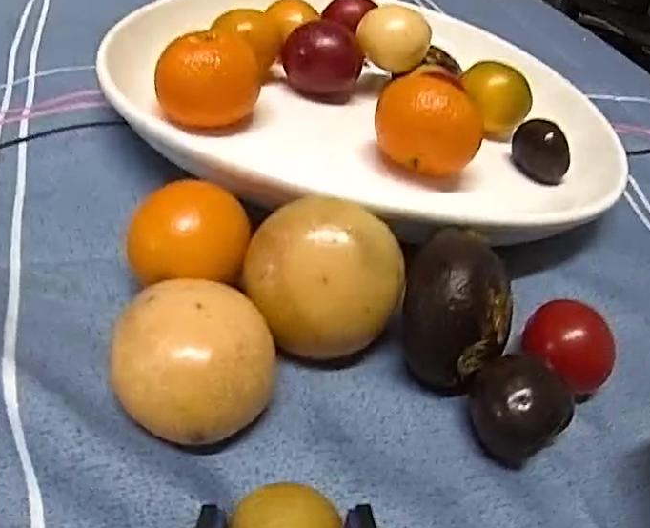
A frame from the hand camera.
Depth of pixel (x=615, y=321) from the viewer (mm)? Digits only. 208
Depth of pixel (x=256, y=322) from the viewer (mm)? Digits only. 145
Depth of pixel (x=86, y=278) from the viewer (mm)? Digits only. 184
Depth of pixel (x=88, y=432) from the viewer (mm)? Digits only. 136
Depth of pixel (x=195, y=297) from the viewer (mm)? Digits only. 144
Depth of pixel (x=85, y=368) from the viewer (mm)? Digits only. 154
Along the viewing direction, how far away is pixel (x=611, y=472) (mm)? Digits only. 157
